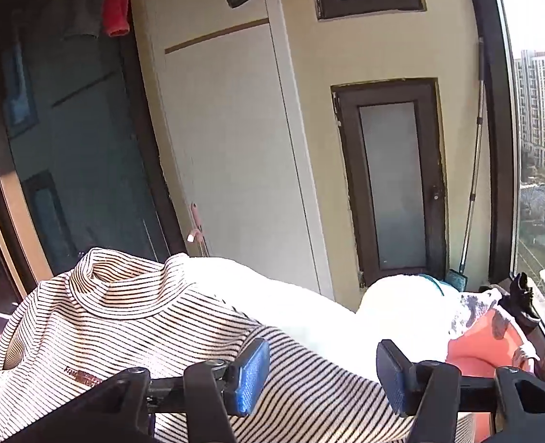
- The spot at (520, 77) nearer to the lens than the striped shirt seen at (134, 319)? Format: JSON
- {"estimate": false}
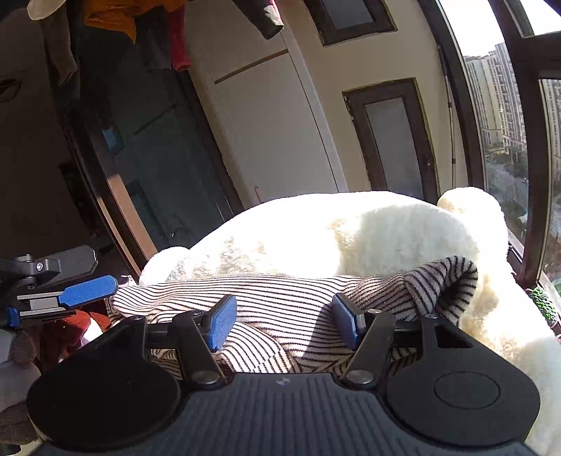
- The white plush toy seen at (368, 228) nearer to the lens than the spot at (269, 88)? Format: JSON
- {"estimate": true}
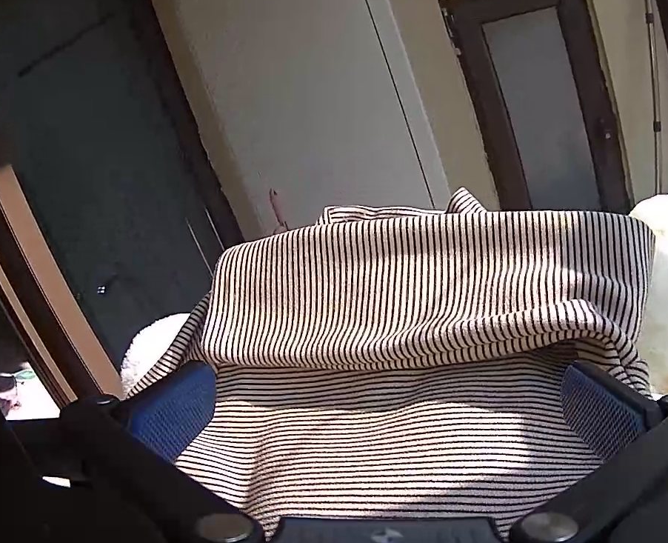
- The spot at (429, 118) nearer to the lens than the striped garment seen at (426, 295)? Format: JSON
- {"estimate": false}
